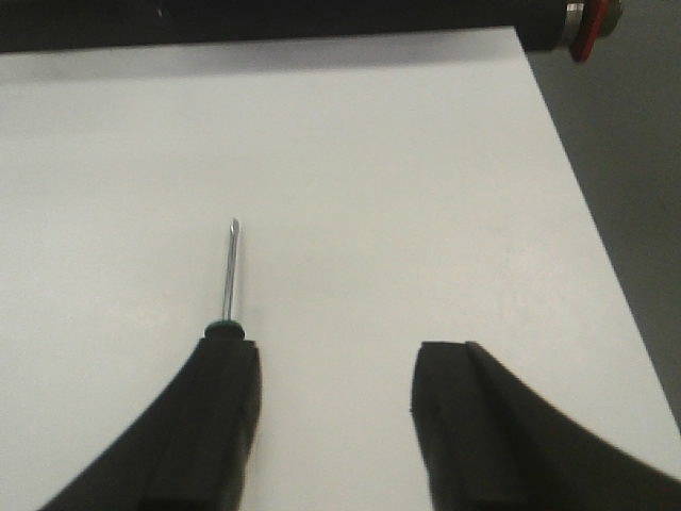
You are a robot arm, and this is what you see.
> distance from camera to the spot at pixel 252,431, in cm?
The depth is 9.9cm.
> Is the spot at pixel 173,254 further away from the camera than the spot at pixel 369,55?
no
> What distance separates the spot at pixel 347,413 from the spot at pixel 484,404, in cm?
approx 25.3cm
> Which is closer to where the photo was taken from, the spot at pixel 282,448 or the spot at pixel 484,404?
The spot at pixel 484,404 is closer to the camera.
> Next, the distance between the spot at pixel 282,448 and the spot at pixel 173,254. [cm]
Roughly 17.3cm.
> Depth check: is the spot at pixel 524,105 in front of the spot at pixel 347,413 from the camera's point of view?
no
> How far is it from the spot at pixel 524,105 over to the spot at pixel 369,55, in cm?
Straight line: 16.6cm.
